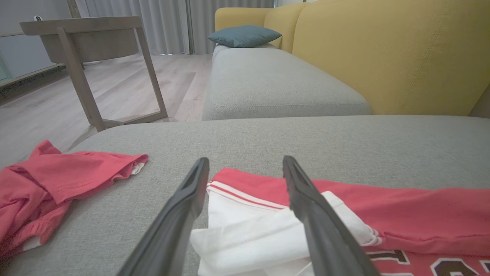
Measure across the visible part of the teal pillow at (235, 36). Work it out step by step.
Physical size ≈ 64.4 cm
Edges: (208, 36), (280, 36)
Apparent size = 280 − 208 = 72 px
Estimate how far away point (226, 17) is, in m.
2.44
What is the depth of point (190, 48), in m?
3.37
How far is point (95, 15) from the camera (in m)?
2.96
